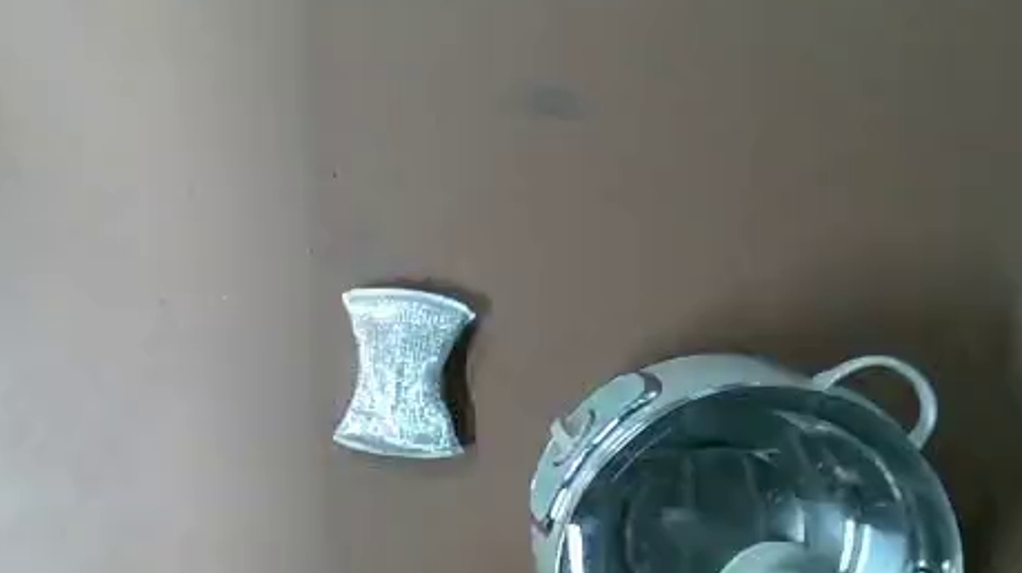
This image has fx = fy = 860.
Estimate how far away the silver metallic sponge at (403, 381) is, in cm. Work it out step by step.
Real size ≈ 11.9 cm
Edges: (398, 456), (410, 290)
Size in the image = sqrt((410 - 398)^2 + (456 - 290)^2) = 166 px
Distance = focal length * real size / size in the image = 860 * 11.9 / 166 = 61.7 cm
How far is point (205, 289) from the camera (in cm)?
61.7
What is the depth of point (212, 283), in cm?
61.6
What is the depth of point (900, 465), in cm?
49.8
